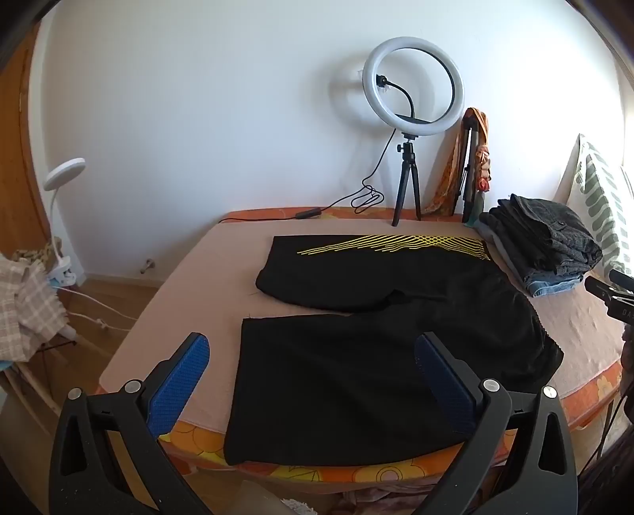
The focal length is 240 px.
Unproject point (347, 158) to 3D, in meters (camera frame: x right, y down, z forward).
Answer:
(0.096, -0.285, 0.616)

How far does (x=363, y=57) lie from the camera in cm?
44.1

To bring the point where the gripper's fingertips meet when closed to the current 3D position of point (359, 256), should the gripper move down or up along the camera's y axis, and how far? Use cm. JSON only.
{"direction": "up", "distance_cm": 4.7}

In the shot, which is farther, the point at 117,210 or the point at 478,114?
the point at 117,210

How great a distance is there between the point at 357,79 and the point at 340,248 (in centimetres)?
44.0

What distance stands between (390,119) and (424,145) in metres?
0.167

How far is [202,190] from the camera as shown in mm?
708

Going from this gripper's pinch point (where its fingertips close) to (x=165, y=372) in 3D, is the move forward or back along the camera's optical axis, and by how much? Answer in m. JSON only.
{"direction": "back", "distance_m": 0.060}

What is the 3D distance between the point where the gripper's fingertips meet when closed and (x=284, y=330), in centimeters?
19.6

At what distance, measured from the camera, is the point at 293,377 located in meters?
0.260

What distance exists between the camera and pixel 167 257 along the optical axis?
2.929 ft

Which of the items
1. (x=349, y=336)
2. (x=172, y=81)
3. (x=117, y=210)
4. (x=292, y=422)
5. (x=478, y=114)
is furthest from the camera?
(x=117, y=210)

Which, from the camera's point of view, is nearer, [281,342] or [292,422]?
[292,422]

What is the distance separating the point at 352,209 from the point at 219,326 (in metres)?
0.490

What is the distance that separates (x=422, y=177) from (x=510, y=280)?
380 mm

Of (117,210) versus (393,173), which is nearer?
(393,173)

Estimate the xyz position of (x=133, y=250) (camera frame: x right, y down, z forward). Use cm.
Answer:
(-81.7, -5.5, 89.4)

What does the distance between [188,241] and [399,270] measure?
75.6 cm

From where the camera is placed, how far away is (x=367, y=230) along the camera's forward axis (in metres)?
0.565

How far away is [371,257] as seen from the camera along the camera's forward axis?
0.465 metres

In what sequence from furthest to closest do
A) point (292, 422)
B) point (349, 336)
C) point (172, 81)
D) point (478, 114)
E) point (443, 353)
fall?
1. point (172, 81)
2. point (478, 114)
3. point (349, 336)
4. point (292, 422)
5. point (443, 353)

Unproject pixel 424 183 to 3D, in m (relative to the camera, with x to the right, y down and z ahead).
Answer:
(0.327, -0.231, 0.626)

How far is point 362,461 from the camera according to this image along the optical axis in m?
0.174

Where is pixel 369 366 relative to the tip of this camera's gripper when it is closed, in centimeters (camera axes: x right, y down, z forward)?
(6.8, 8.6, 13.0)

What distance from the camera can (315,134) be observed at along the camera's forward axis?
585mm

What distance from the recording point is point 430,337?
3.61 inches

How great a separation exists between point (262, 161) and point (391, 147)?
0.360 metres
